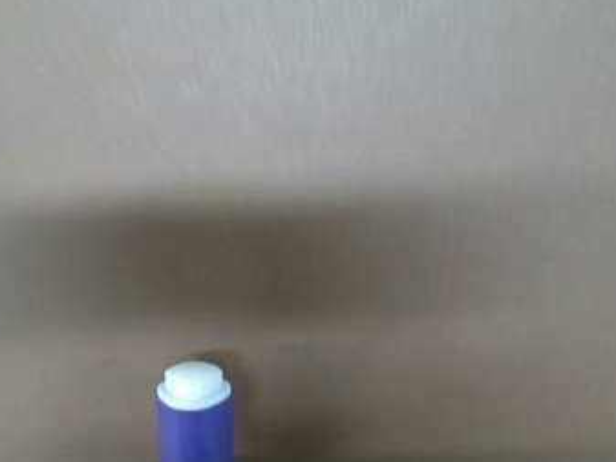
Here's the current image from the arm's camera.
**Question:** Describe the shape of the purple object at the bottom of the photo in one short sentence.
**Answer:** It is a cylinder with a narrower, rounded tip.

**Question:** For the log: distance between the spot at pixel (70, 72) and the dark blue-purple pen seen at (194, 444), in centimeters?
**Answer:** 8.1cm

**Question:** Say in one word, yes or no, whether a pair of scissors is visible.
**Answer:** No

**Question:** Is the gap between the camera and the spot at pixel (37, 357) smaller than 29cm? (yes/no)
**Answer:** yes

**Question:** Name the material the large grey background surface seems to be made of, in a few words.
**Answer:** Brushed metal

